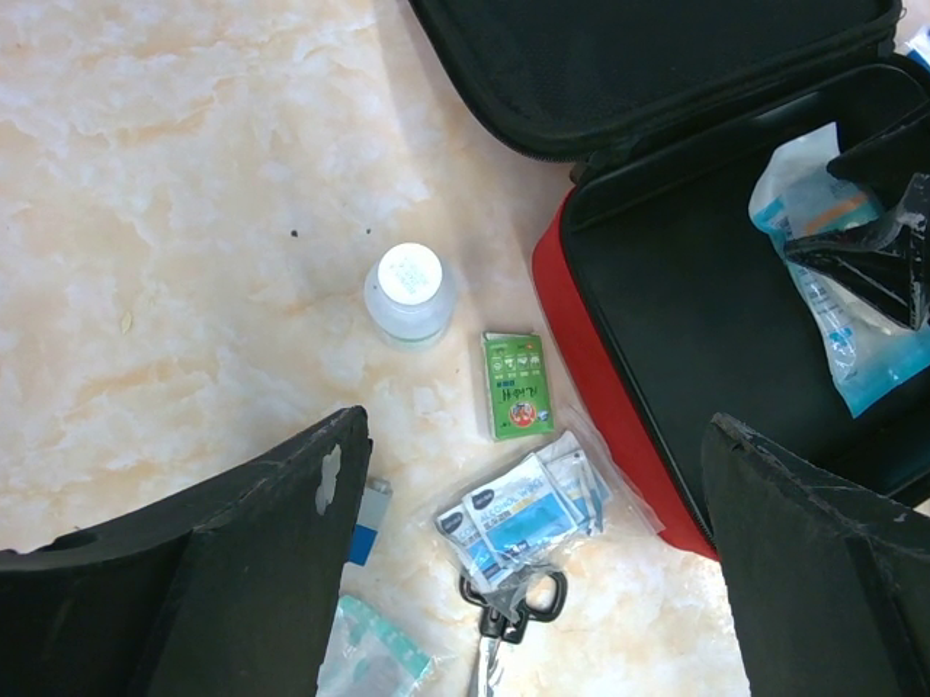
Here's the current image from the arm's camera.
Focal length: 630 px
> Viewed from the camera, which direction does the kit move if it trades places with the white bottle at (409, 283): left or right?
left
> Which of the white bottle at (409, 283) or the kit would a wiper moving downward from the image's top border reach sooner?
the kit
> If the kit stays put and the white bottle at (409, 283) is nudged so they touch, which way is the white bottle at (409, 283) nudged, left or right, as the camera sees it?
right
